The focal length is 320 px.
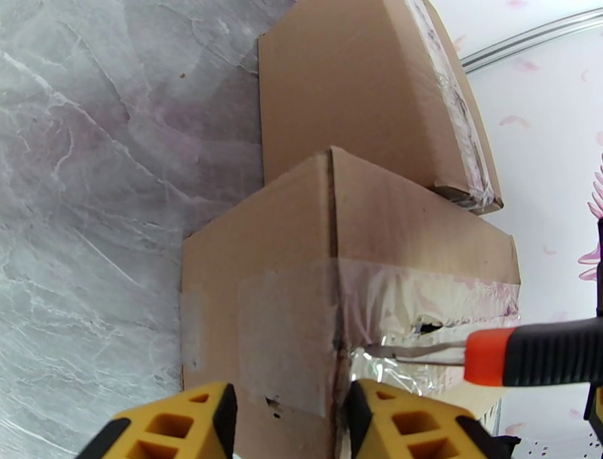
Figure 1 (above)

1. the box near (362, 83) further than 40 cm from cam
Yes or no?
No
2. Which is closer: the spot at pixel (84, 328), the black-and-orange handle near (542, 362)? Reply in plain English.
That would be the black-and-orange handle near (542, 362).
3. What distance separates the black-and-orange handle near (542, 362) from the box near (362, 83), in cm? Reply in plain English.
Close to 18.5 cm.
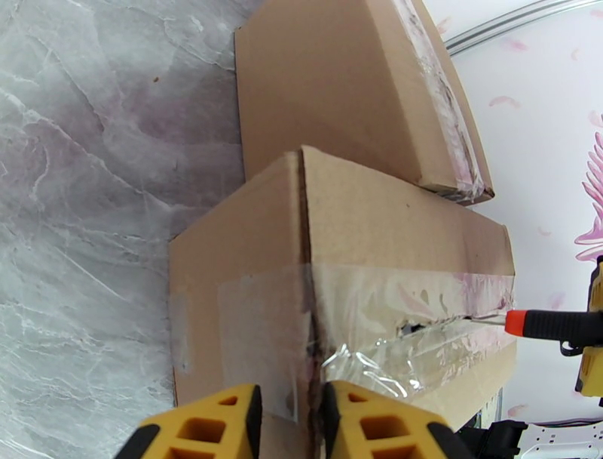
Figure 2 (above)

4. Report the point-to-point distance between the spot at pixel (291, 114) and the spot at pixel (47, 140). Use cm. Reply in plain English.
Straight line: 18.7 cm.
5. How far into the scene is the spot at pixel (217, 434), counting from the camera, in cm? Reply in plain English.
The camera is 7.0 cm from the spot at pixel (217, 434).
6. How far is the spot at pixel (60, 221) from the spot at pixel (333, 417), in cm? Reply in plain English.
Estimated: 20.9 cm.
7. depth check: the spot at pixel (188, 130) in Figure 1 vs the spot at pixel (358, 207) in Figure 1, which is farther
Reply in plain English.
It's the spot at pixel (188, 130) in Figure 1.
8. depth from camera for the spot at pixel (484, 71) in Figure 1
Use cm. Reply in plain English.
Looks like 56.5 cm.
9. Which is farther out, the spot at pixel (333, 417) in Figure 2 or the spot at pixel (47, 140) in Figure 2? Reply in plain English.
The spot at pixel (47, 140) in Figure 2.
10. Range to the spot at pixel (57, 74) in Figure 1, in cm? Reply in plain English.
I'd say 17.3 cm.
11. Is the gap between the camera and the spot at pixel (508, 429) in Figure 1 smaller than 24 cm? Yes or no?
No
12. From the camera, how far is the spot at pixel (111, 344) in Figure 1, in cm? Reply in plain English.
18.2 cm or so.
